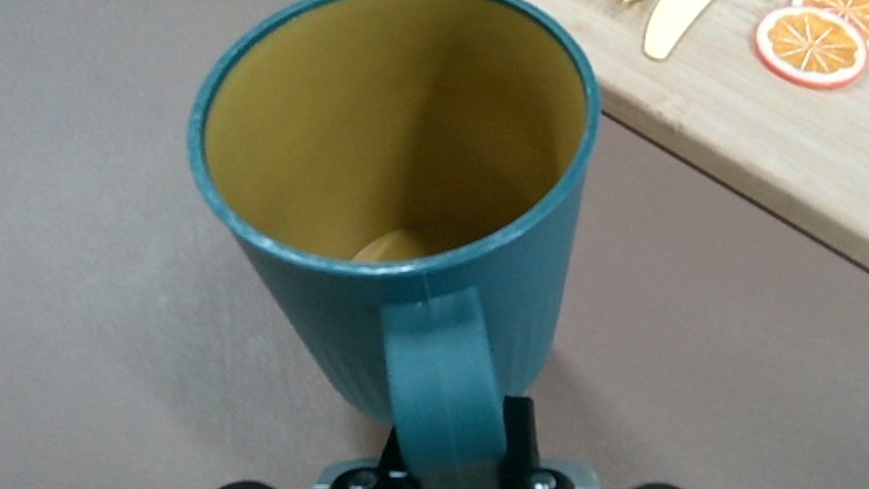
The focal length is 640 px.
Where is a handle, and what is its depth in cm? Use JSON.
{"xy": [444, 392], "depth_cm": 10.4}
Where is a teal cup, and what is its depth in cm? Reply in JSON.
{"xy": [393, 135], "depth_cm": 18.1}
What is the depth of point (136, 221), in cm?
25.6
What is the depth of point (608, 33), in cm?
33.1
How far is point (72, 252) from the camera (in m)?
0.244
